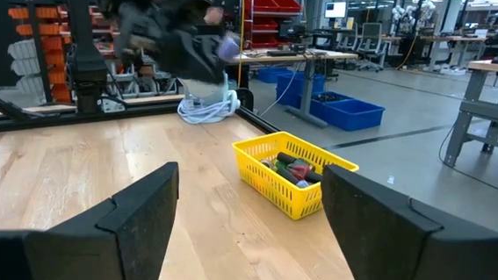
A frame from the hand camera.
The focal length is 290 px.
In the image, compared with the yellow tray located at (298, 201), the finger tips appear higher.
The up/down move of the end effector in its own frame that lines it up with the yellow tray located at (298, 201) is 15.1 centimeters down.
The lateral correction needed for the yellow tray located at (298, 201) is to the right.
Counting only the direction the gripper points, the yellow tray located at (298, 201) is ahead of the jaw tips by 19.3 centimeters.
